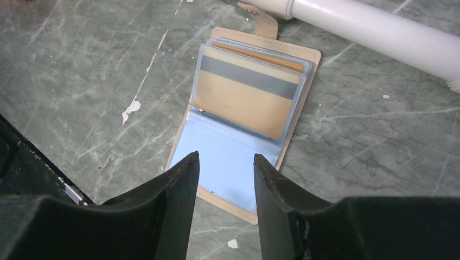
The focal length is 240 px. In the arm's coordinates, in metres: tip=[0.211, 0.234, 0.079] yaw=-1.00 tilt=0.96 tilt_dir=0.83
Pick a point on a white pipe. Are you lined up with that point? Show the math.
White pipe: pixel (419, 45)
Spot straight below the gripper: (255, 152)
Error right in the picture: about 0.119 m
Error up in the picture: about 0.073 m
Picture right, in the arm's axes = (cos(yaw), sin(yaw)) = (cos(-1.00), sin(-1.00)) = (0.540, -0.841)
Picture up, in the arm's axes = (-sin(yaw), cos(yaw)) = (0.841, 0.540)
Move = error right * picture right + error up * picture up = 0.119 * (0.540, -0.841) + 0.073 * (0.841, 0.540) = (0.126, -0.061) m
New position = tip + move = (0.211, 0.234) + (0.126, -0.061) = (0.337, 0.173) m
Length of the move = sqrt(0.126^2 + (-0.061)^2) = 0.140 m
Lined up (within 0.02 m)? 0.140 >= 0.02, so no
